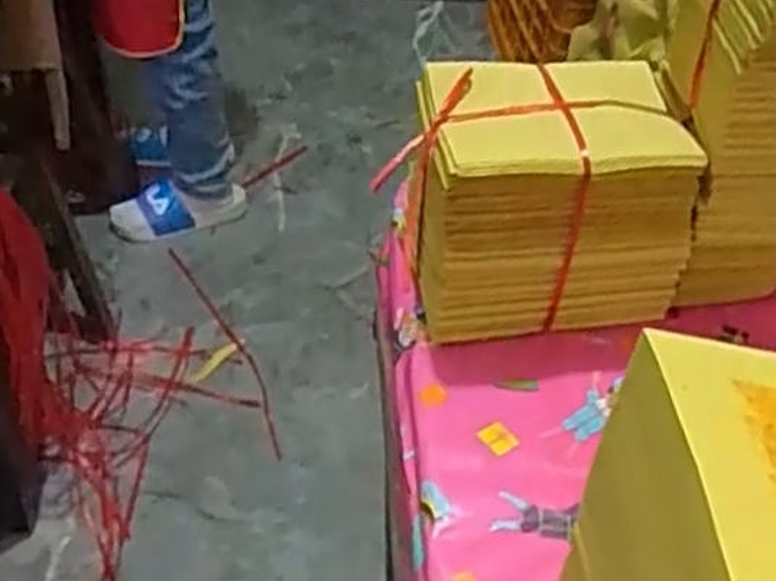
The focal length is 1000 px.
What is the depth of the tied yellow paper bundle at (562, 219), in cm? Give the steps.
Opposite edges: (420, 199), (697, 198)
Physical size: about 18.5 cm
Apparent size = sqrt((697 - 420)^2 + (199 - 198)^2) = 277 px
Distance = focal length * physical size / apparent size = 1000 * 18.5 / 277 = 66.8 cm
